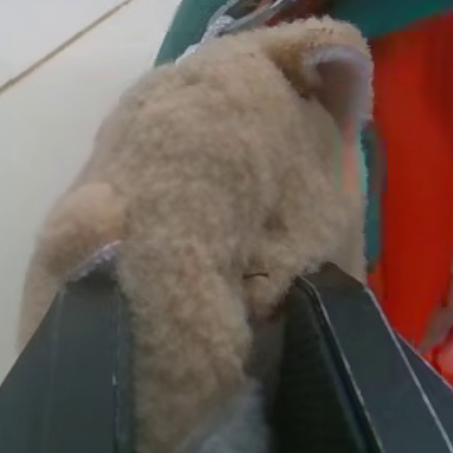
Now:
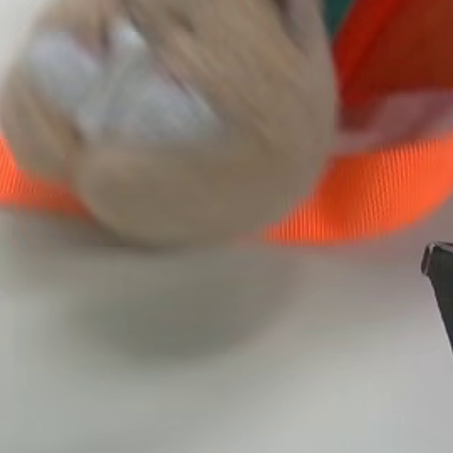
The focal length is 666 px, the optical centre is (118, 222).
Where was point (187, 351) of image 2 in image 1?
out of view
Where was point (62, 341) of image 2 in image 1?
out of view
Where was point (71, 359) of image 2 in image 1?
out of view
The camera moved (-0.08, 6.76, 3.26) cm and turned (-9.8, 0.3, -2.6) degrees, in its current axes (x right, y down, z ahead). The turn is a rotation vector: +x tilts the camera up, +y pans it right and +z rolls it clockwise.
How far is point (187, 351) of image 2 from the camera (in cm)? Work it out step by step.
Match in image 1: out of view, so can't triangulate
Depth by eye ≈ 16.0 cm
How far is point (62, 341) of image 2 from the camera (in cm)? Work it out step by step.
Match in image 1: out of view, so can't triangulate
Depth by eye ≈ 15.6 cm
